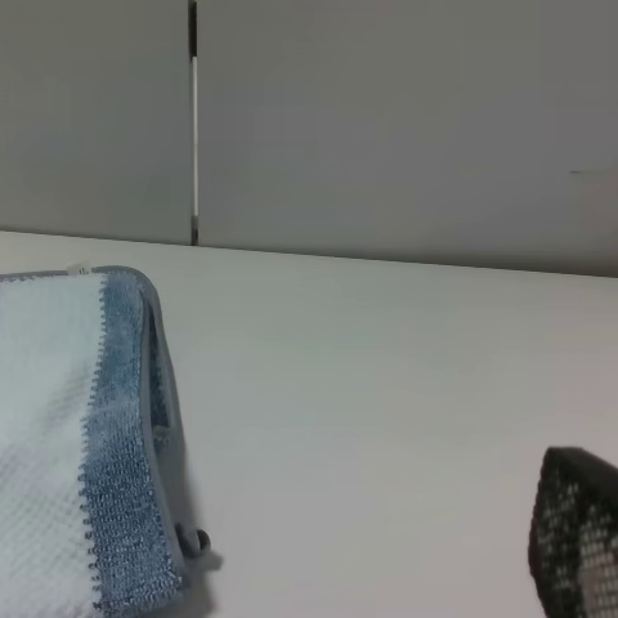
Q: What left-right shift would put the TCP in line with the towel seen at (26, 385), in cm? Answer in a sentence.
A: I need to move sideways to line up with the towel seen at (26, 385), and the move is 11.8cm to the left.
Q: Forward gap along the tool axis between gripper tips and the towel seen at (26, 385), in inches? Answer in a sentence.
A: In the pointing direction, the distance still to close between the jaws and the towel seen at (26, 385) is 14.7in.
